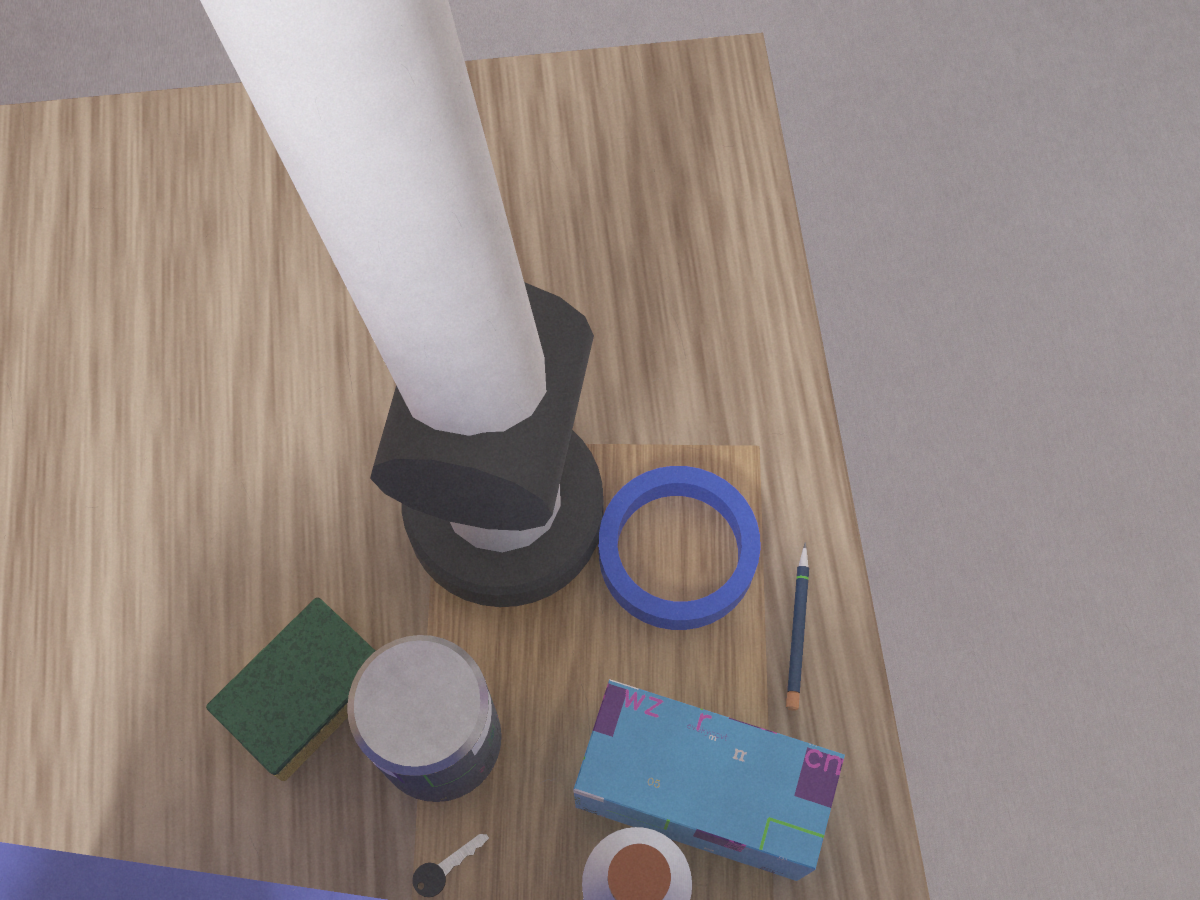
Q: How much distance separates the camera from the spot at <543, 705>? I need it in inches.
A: 33.0 inches.
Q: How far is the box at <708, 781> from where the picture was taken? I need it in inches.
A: 29.5 inches.
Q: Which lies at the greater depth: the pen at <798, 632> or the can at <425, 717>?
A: The pen.
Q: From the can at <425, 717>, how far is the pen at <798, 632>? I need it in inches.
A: 9.7 inches.
